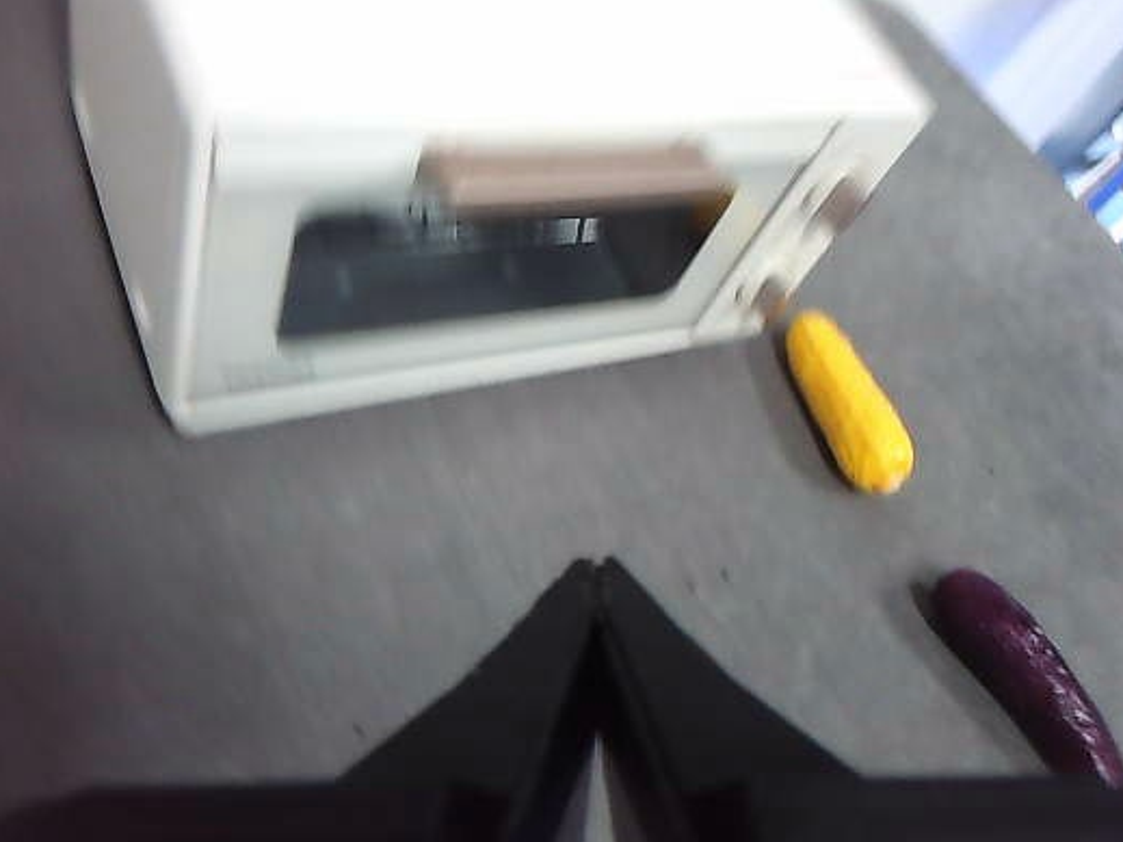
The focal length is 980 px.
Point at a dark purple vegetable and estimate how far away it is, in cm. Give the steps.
Location: (983, 624)
Edge pixels: (1002, 707), (1061, 657)
Size in the image = sqrt((1061 - 1002)^2 + (707 - 657)^2) = 77 px
True size ≈ 4.2 cm
Distance from the camera = focal length * true size / size in the image = 980 * 4.2 / 77 = 53.5 cm
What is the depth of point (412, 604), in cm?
46.3
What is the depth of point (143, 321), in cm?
43.7
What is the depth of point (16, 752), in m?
0.372
